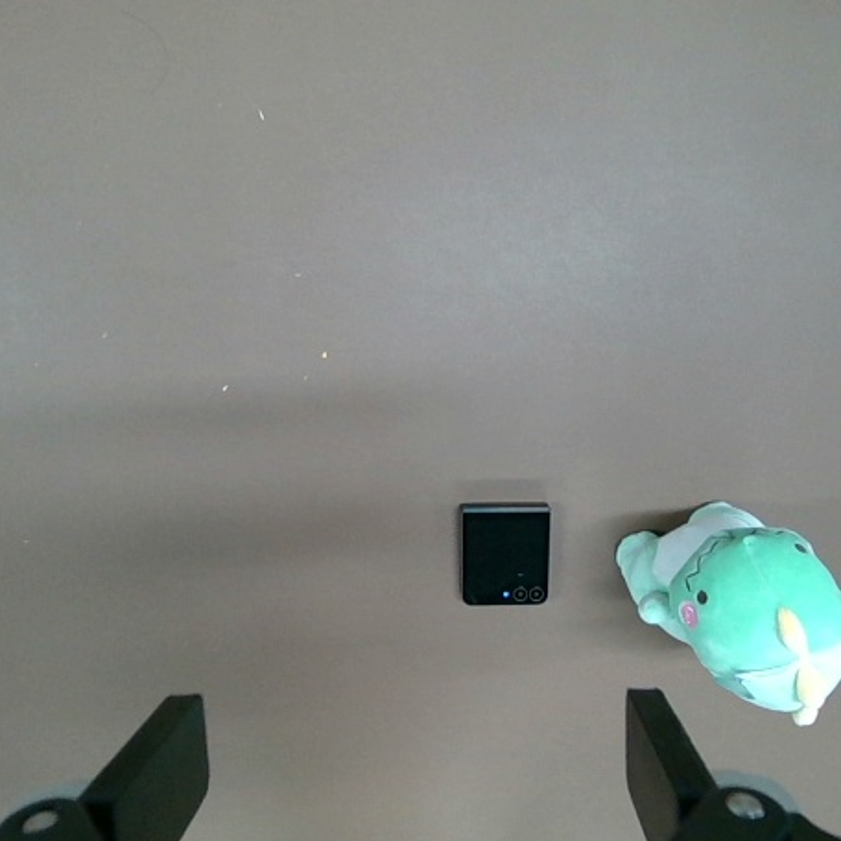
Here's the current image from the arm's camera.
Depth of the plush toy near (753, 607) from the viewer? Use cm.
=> 41.4 cm.
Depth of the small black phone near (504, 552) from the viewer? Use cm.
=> 57.4 cm.
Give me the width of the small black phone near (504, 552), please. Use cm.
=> 7.0 cm.
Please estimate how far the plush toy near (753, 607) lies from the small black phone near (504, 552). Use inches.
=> 8.3 in.
